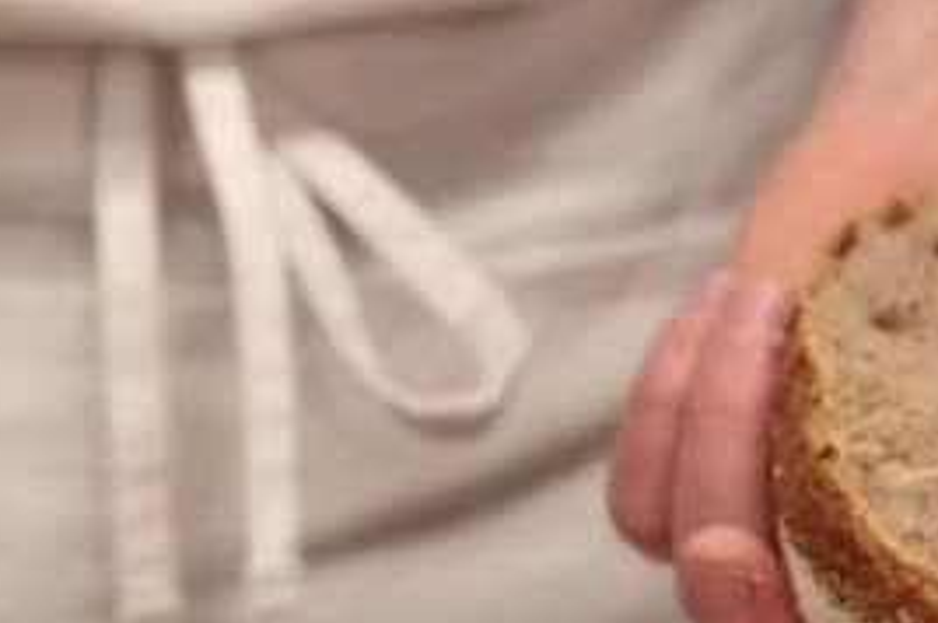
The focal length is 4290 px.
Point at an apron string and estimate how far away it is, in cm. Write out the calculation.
Pixel: (264, 320)
Endpoints: (236, 61), (250, 600)
Size in pixels = √((250 - 236)² + (600 - 61)²) = 539 px
Physical size ≈ 14.3 cm
Depth = focal length × physical size / size in pixels = 4290 × 14.3 / 539 = 113.8 cm
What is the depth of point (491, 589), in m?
1.210
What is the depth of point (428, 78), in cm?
114.8
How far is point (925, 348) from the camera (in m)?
1.077
